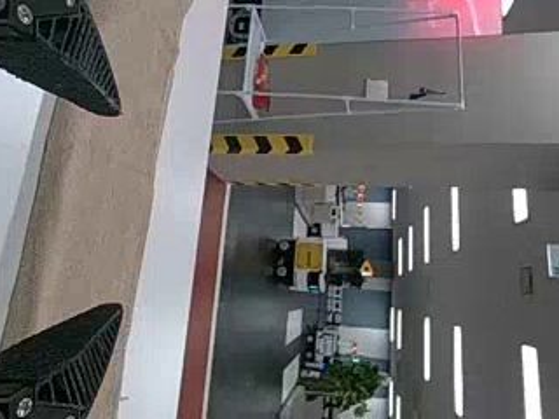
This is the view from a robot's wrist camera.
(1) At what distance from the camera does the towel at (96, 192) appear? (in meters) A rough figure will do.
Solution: 0.36 m
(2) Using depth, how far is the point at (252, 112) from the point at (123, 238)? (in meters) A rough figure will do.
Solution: 1.84 m
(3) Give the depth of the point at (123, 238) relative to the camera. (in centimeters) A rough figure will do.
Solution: 41 cm
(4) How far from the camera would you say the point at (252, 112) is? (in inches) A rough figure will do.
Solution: 85 in
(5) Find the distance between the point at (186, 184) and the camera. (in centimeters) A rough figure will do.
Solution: 57 cm
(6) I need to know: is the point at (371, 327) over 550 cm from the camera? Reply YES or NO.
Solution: YES
